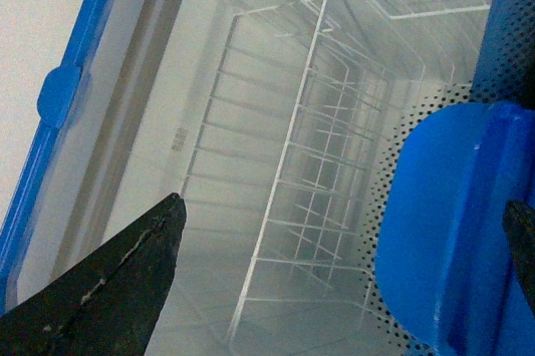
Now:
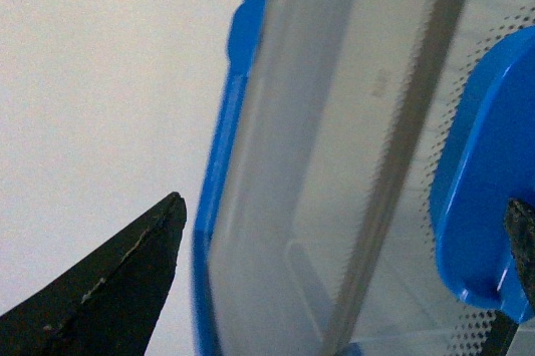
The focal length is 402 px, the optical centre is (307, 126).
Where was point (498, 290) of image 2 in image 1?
moved
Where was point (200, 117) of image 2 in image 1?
[3, 170]
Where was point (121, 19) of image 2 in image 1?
out of view
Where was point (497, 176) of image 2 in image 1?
moved
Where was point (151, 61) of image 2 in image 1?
out of view
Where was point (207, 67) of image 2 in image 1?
[13, 124]
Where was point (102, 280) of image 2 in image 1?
on the gripper
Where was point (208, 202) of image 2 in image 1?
[5, 249]
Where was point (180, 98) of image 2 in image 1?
out of view
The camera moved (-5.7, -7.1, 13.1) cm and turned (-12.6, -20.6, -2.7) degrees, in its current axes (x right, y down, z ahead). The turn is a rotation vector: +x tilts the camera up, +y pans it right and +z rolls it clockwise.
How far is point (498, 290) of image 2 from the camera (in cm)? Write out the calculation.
In image 1: it moved, so can't triangulate
Depth by eye ≈ 10.4 cm
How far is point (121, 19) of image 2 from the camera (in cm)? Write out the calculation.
In image 1: out of view, so can't triangulate
Depth by eye ≈ 42.7 cm
